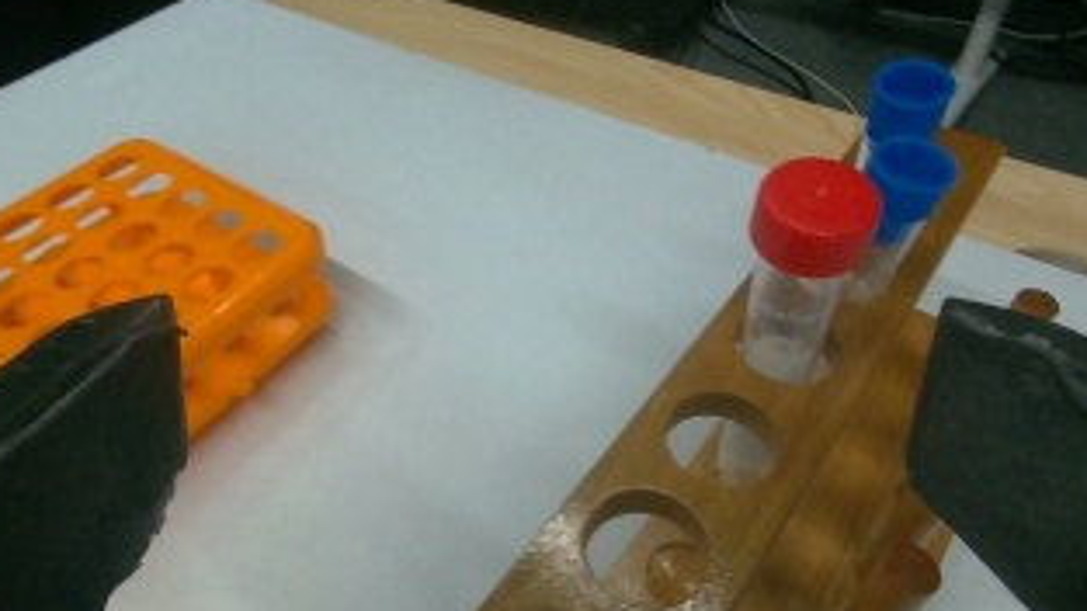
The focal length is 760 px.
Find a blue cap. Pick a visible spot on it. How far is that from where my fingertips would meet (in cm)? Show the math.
Where the fingertips would meet: pixel (527, 327), depth: about 11.2 cm
Blue cap: pixel (911, 168), depth: about 15.3 cm
Ahead = object depth - fingertip depth = 15.3 - 11.2 = 4.1 cm
Right of the fingertips: about 8.2 cm
Down from the fingertips: about -3.0 cm
Straight-line distance = sqrt(ahead^2 + right^2 + down^2) = sqrt(4.1^2 + 8.2^2 + (-3.0)^2) = 9.6 cm
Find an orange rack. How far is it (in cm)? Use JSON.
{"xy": [140, 223], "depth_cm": 28.3}
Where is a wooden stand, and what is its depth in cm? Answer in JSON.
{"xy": [741, 588], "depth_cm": 13.1}
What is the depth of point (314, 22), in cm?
50.4
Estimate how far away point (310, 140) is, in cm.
40.1
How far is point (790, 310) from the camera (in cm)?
14.5
